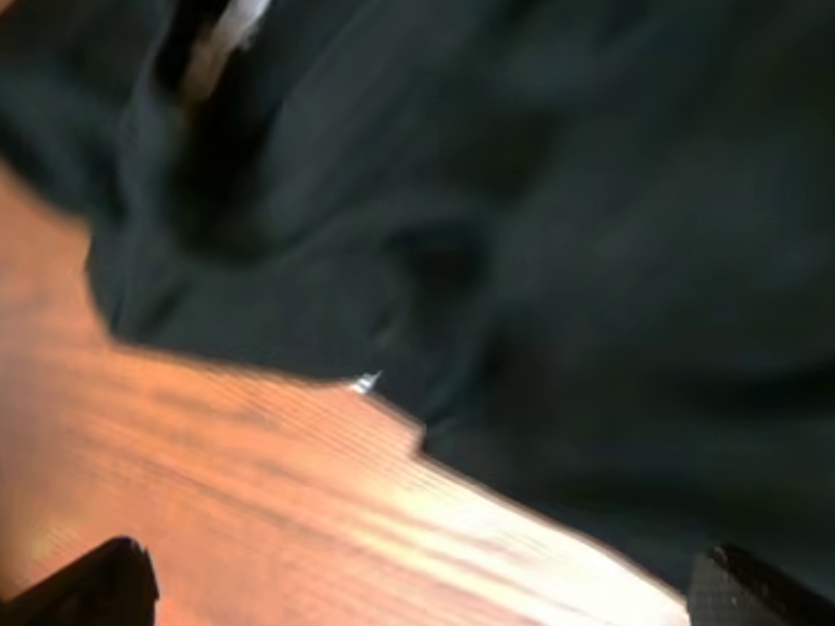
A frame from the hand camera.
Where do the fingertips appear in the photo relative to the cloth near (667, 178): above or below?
Below.
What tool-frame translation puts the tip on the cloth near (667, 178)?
5.1 cm right, 3.4 cm up and 7.6 cm forward.
